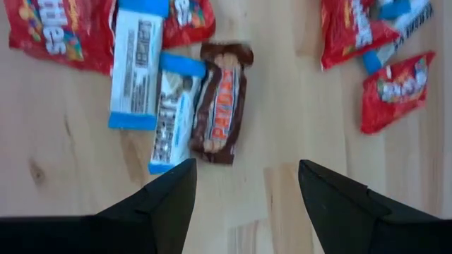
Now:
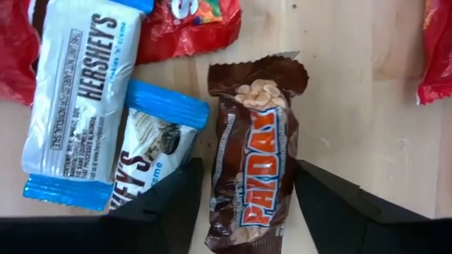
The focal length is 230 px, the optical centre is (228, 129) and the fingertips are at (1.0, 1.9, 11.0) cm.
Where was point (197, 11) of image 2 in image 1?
[191, 21]
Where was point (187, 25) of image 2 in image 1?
[186, 28]
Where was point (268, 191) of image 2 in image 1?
[227, 117]
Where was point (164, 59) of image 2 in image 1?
[175, 46]
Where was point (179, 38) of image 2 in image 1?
[182, 36]
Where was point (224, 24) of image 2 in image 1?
[206, 27]
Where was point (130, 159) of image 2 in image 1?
[166, 97]
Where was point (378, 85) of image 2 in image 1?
[298, 59]
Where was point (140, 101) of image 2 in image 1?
[167, 66]
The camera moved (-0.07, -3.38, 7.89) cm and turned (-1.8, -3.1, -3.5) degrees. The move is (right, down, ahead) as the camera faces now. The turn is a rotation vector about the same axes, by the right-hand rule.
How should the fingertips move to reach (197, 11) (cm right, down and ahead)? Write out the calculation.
In image 1: (191, 21)
Lens distortion: small
Without the rotation = (191, 21) rotated by (1.8, 3.1, 3.5) degrees = (210, 11)
Shift in x = 210 - 197 = 13 px
Pixels from centre = 210 - 228 = -18 px
Depth = (focal length × move right - pixels from centre × move ahead) / shift = (230 × (-0.07) - (-18) × 7.89) / 13 = (-16.1 - (-142.02)) / 13 = 125.92 / 13 = 9.7 cm
Right of the camera = (x - centre x) × depth / focal length = (197 - 228) × 9.7 / 230 = -1.3 cm
Down from the camera = (y - centre y) × depth / focal length = (11 - 129) × 9.7 / 230 = -5.0 cm
From the fingertips = (right, down, depth) - fingertips = (-1.3, -5.0, 9.7) - (1.0, 1.9, 11.0) = (-2.3, -6.9, -1.3) cm
Would the fingertips close on that exact spot? no
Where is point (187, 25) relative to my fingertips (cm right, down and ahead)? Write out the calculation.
In image 1: (186, 28)
Lens distortion: small
Without the rotation = (186, 28) rotated by (1.8, 3.1, 3.5) degrees = (205, 18)
Shift in x = 205 - 187 = 18 px
Pixels from centre = 205 - 228 = -23 px
Depth = (focal length × move right - pixels from centre × move ahead) / shift = (230 × (-0.07) - (-23) × 7.89) / 18 = (-16.1 - (-181.47)) / 18 = 165.37 / 18 = 9.2 cm
Right of the camera = (x - centre x) × depth / focal length = (187 - 228) × 9.2 / 230 = -1.6 cm
Down from the camera = (y - centre y) × depth / focal length = (25 - 129) × 9.2 / 230 = -4.2 cm
From the fingertips = (right, down, depth) - fingertips = (-1.6, -4.2, 9.2) - (1.0, 1.9, 11.0) = (-2.6, -6.1, -1.8) cm
Would the fingertips close on that exact spot? no
